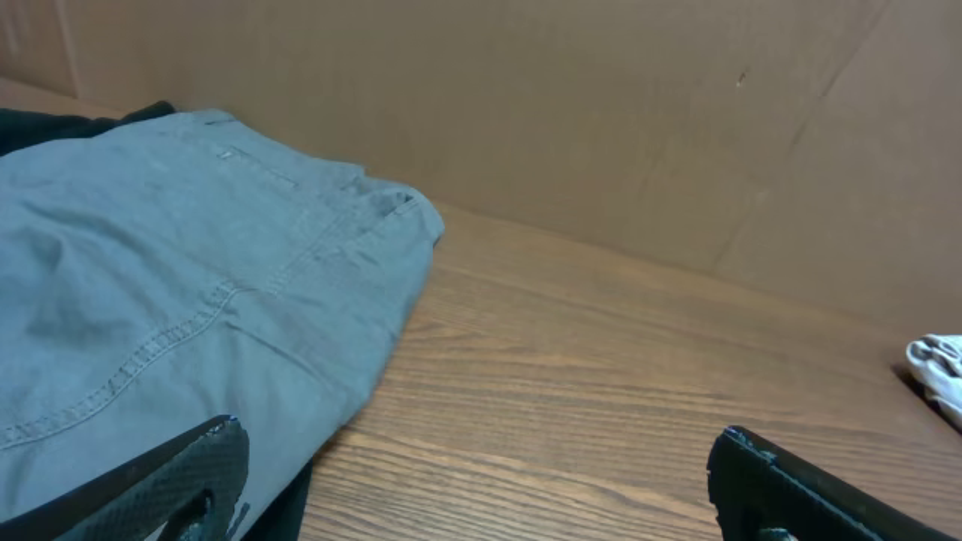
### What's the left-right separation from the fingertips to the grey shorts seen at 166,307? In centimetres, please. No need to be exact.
16cm to the left

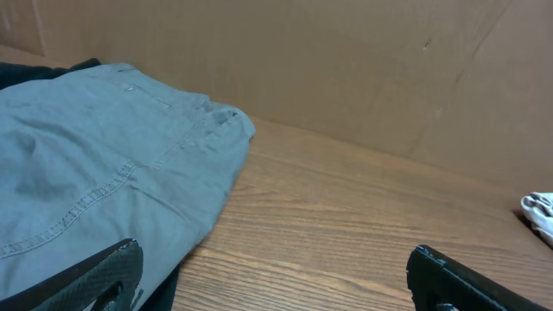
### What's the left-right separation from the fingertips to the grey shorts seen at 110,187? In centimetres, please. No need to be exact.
15cm to the left

